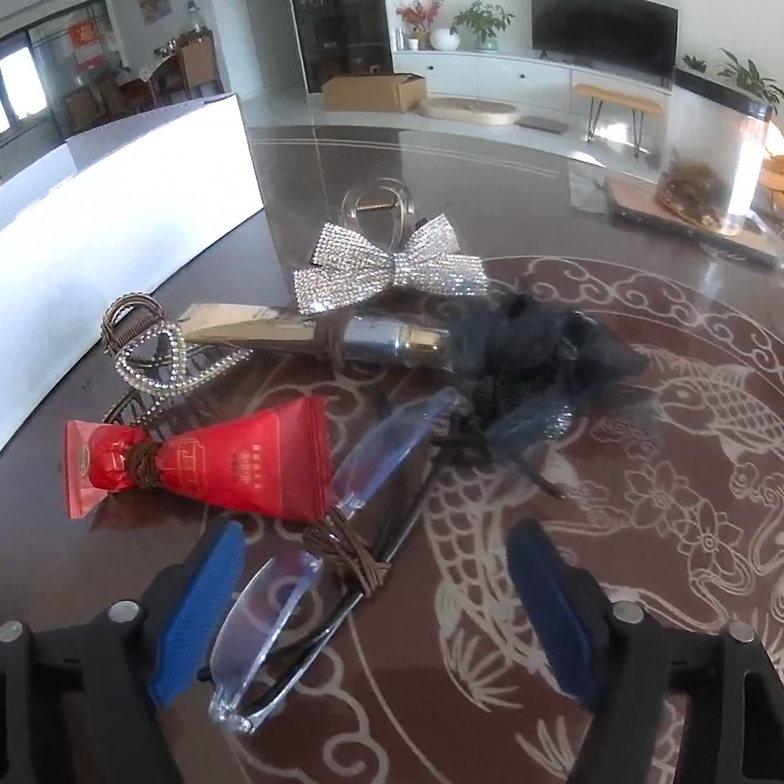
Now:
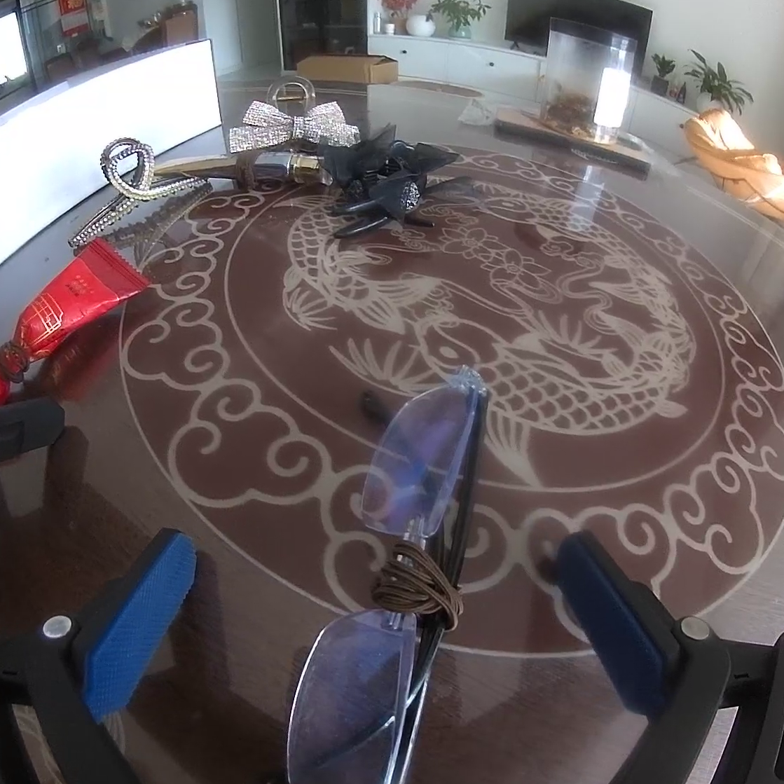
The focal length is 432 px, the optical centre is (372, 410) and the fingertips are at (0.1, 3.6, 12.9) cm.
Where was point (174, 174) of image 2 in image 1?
[219, 344]
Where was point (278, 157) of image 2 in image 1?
[379, 329]
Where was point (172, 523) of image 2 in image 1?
out of view
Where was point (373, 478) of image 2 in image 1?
out of view
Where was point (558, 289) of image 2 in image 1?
[751, 566]
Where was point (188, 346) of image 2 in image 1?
[322, 731]
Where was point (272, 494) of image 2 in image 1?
out of view
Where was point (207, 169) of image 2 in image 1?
[268, 341]
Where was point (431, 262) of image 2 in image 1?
[623, 553]
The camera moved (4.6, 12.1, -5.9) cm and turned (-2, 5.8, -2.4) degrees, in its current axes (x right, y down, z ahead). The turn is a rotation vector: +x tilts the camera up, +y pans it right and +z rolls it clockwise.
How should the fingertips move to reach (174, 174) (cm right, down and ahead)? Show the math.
In image 1: (219, 344)
Lens distortion: too large to triangulate
Estimated depth ≈ 24.1 cm
Right of the camera ≈ -13.5 cm
Down from the camera ≈ -16.1 cm
Offset = (right, down, depth) − fingertips = (-13.5, -16.1, 24.1) − (0.1, 3.6, 12.9) = (-13.6, -19.7, 11.2) cm
Would closing now pinch that exact spot? no
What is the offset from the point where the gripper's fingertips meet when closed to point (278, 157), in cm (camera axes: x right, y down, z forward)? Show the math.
In image 1: (379, 329)
Lens distortion: too large to triangulate
Estimated depth ≈ 23.4 cm
Right of the camera ≈ -5.9 cm
Down from the camera ≈ -16.0 cm
Offset = (right, down, depth) − fingertips = (-5.9, -16.0, 23.4) − (0.1, 3.6, 12.9) = (-6.0, -19.6, 10.5) cm
Would closing now pinch that exact spot? no
